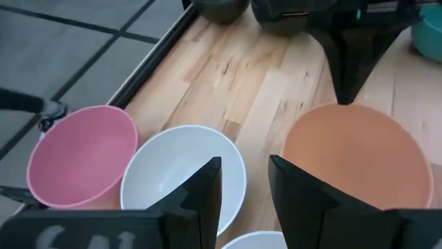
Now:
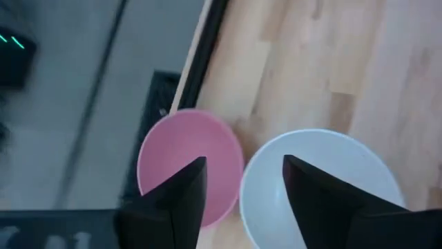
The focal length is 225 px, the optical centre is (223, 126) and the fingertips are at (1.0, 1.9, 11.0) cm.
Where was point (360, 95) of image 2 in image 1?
[244, 124]
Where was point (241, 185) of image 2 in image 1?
[128, 165]
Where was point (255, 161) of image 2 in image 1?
[147, 144]
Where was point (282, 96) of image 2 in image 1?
[189, 118]
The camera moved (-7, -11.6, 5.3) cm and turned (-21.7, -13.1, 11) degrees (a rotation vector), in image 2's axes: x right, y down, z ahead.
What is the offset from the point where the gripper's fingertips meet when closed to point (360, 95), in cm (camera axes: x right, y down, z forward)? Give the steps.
In image 1: (244, 124)
Lens distortion: small
Without the rotation = (244, 124) rotated by (21.7, 13.1, -11) degrees = (293, 22)
Shift in y = 22 − 95 = -73 px
Pixels from centre = 22 − 126 = -104 px
Depth = (focal length × move down − pixels from centre × move ahead) / shift = (225 × (-11.6) − (-104) × 5.3) / (-73) = (-2610 − (-551.2)) / (-73) = -2058.8 / (-73) = 28.2 cm
Right of the camera ≈ 17.4 cm
Down from the camera ≈ -4.0 cm
From the fingertips = (right, down, depth) − fingertips = (17.4, -4.0, 28.2) − (1.0, 1.9, 11.0) = (16.4, -5.9, 17.2) cm
If I closed now, would that point be between the fingertips? no
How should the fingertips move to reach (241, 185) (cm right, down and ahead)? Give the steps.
In image 1: (128, 165)
Lens distortion: small
Without the rotation = (128, 165) rotated by (21.7, 13.1, -11) degrees = (185, 91)
Shift in y = 91 − 185 = -94 px
Pixels from centre = 91 − 126 = -35 px
Depth = (focal length × move down − pixels from centre × move ahead) / shift = (225 × (-11.6) − (-35) × 5.3) / (-94) = (-2610 − (-185.5)) / (-94) = -2424.5 / (-94) = 25.8 cm
Right of the camera = (x − centre x) × depth / focal length = (241 − 223) × 25.8 / 225 = 2.1 cm
Down from the camera = (y − centre y) × depth / focal length = (185 − 126) × 25.8 / 225 = 6.8 cm
From the fingertips = (right, down, depth) − fingertips = (2.1, 6.8, 25.8) − (1.0, 1.9, 11.0) = (1.1, 4.9, 14.8) cm
If I closed now, would that point be between the fingertips? no
